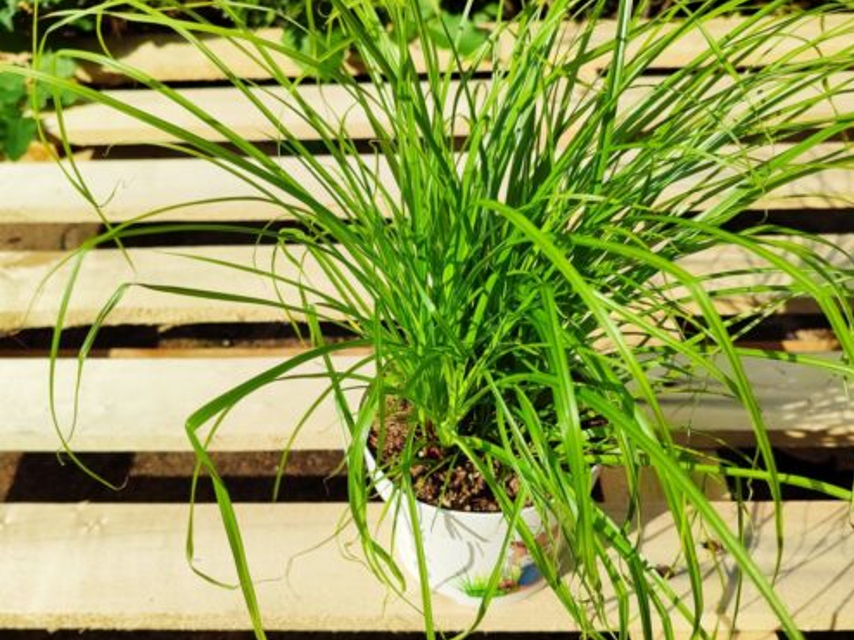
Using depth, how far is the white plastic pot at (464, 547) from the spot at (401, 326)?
about 12.5 centimeters
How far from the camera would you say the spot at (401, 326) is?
about 76.0 centimeters
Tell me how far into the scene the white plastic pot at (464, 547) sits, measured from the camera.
about 76.0 centimeters
